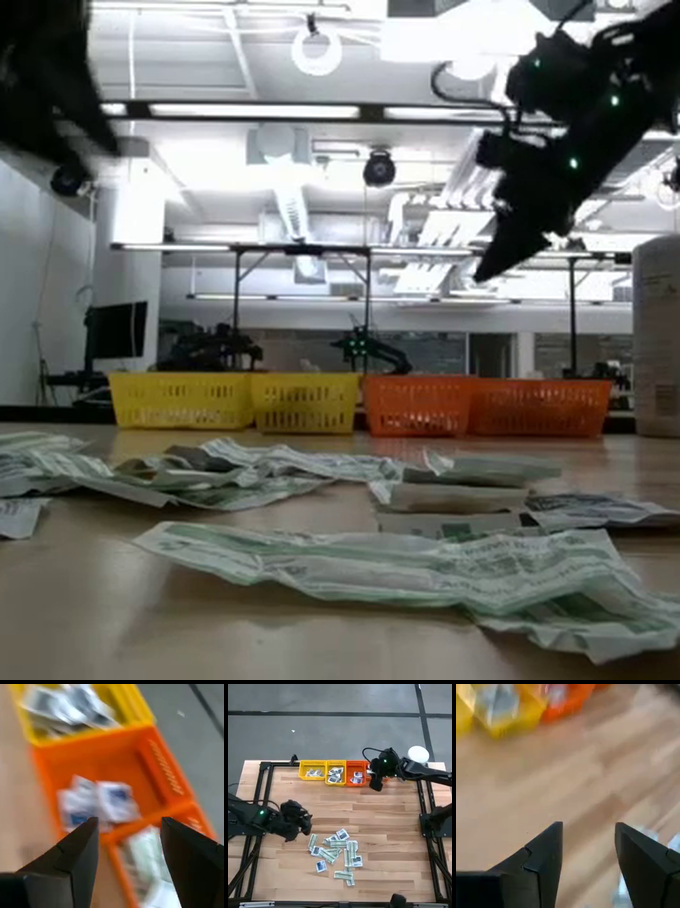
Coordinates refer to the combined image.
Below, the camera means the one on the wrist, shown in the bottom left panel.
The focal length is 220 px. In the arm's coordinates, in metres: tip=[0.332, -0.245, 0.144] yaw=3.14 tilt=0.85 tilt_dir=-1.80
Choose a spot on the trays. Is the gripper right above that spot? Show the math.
Trays: at (95, 803)
Where the gripper would land: (87, 863)
Gap right in the picture ≈ 0.003 m
Gap up in the picture ≈ 0.063 m
Picture right, in the arm's axes = (cos(yaw), sin(yaw)) = (cos(3.14), sin(3.14)) = (-1.000, 0.002)
Picture up, in the arm's axes = (-sin(yaw), cos(yaw)) = (-0.002, -1.000)
Move = gap right × picture right + gap up × picture up = 0.003 × (-1.000, 0.002) + 0.063 × (-0.002, -1.000) = (-0.003, -0.063) m
New position = tip + move = (0.332, -0.245) + (-0.003, -0.063) = (0.329, -0.308) m
Distance to move = √((-0.003)² + (-0.063)²) = 0.063 m
Lined up (within 0.02 m)? 0.063 ≥ 0.02, so no
